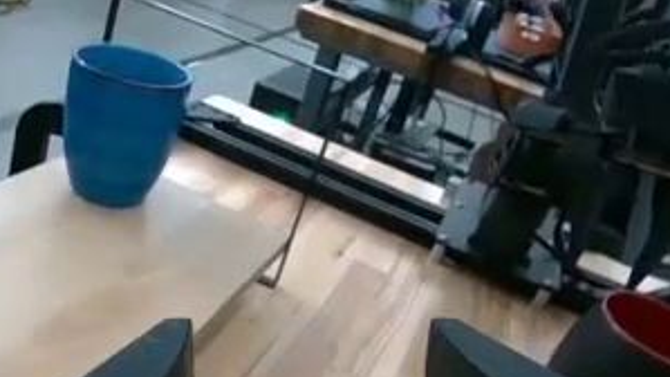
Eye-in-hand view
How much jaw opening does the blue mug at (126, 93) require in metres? 0.077 m
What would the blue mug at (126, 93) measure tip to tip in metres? 0.121 m
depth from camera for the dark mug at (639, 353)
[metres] 0.440 m
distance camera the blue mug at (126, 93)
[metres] 0.489 m
